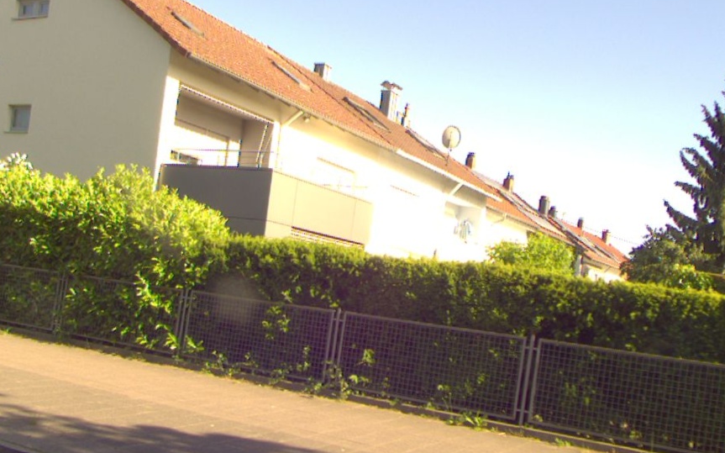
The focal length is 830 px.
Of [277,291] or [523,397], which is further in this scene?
[277,291]

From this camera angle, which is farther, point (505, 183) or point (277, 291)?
point (505, 183)

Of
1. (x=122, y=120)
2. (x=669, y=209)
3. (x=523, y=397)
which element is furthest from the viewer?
(x=669, y=209)

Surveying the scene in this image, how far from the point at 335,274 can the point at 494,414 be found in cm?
268

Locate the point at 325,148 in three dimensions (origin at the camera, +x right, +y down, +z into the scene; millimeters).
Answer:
(-1072, -2124, 24080)

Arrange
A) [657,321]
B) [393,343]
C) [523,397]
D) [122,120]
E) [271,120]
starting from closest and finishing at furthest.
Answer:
[657,321], [523,397], [393,343], [122,120], [271,120]

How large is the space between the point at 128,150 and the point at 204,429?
41.1ft

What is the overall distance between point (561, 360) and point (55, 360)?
21.0 feet

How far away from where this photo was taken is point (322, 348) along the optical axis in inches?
429

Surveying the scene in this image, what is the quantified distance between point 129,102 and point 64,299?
7306 mm

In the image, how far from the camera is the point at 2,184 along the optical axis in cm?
1419

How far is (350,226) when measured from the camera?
19.5 meters

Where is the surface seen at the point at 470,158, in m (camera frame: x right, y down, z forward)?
(6.28, -3.76, 49.10)

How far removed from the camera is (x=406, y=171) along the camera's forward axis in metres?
28.5

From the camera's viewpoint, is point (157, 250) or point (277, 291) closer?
point (277, 291)

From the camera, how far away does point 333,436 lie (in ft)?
25.5

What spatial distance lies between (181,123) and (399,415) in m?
12.8

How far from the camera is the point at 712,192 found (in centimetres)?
4702

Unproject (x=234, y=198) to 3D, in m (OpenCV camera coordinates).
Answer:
(-2.67, -0.55, 17.28)

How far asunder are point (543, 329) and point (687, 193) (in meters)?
44.5

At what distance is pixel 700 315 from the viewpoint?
8.67m

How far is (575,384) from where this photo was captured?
9.12 metres

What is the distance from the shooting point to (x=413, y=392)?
395 inches
